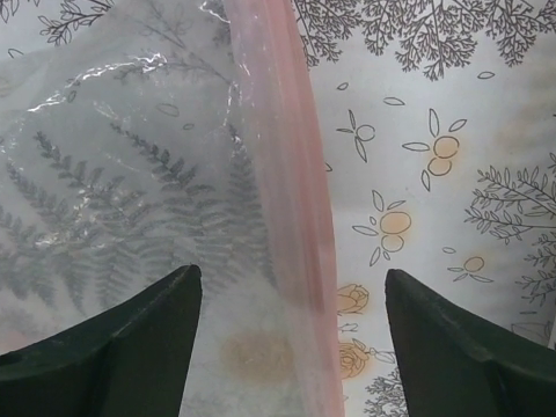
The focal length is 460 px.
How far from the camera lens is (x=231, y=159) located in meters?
0.175

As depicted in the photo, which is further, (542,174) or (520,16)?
(542,174)

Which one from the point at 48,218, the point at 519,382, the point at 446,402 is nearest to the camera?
the point at 519,382

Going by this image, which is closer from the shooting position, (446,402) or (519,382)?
(519,382)

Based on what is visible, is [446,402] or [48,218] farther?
[48,218]

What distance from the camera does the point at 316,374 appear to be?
0.230 metres

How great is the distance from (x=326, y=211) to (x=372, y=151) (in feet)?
0.101

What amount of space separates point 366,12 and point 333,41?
14 millimetres

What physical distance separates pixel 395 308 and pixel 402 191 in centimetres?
6.1

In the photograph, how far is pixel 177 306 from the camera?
0.125 metres

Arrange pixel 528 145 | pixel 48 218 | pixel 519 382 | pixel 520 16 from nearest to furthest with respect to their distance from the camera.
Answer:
1. pixel 519 382
2. pixel 520 16
3. pixel 528 145
4. pixel 48 218

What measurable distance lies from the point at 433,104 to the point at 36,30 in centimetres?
13.9

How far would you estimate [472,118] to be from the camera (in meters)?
0.165

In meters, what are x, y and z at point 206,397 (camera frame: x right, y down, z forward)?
(-0.038, 0.101, 0.239)

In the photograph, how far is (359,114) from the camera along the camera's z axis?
0.166m

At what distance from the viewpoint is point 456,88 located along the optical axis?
6.31 inches

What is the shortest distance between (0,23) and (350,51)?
117 millimetres

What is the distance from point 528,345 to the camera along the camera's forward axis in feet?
0.270

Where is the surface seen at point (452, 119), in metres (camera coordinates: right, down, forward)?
(0.064, -0.033, 0.166)

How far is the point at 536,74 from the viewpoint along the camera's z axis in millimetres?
157

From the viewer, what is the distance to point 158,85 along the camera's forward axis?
16.3 centimetres

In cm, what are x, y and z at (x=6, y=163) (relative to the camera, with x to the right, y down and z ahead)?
(-10.5, -1.7, 17.9)

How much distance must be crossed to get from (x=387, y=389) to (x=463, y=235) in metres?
0.098
